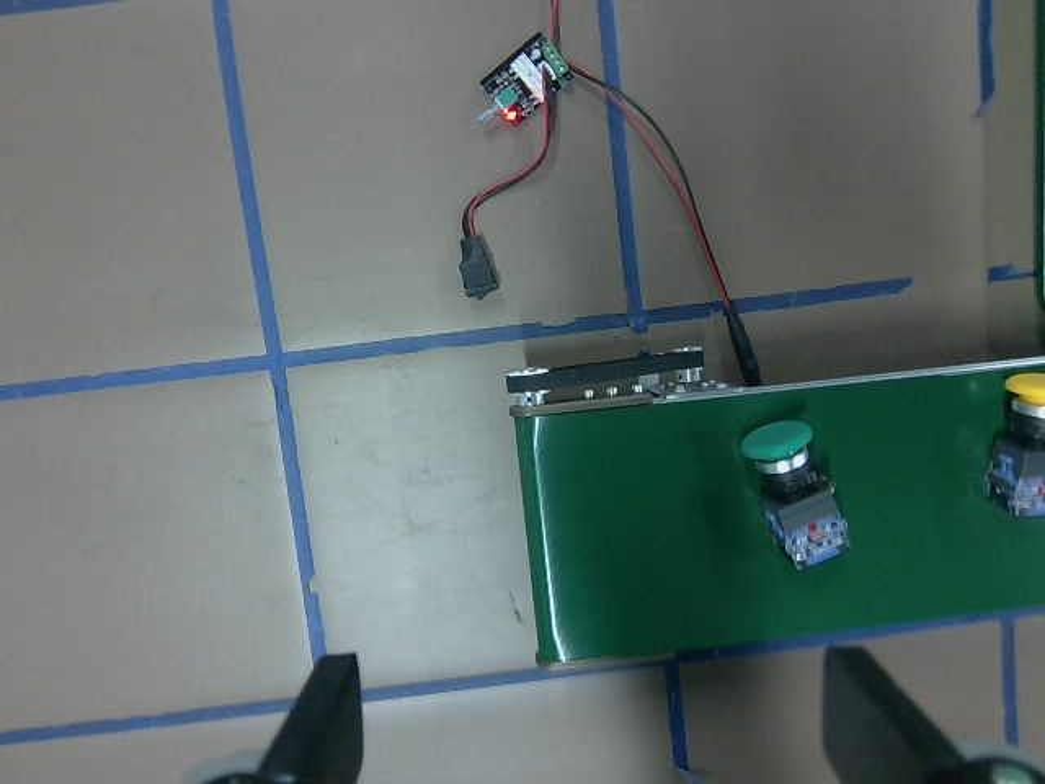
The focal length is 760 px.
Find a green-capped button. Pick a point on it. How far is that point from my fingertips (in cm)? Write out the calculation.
Where the fingertips would meet: at (585, 666), depth ≈ 16.0 cm
Green-capped button: at (774, 441), depth ≈ 42.8 cm
Forward = object depth - fingertip depth = 42.8 - 16.0 = 26.8 cm
Right of the fingertips ≈ 12.8 cm
Down from the fingertips ≈ -3.1 cm
Straight-line distance = √(forward² + right² + down²) = √(26.8² + 12.8² + (-3.1)²) = 29.9 cm
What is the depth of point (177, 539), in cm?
50.9
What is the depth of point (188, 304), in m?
0.491
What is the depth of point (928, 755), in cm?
10.9
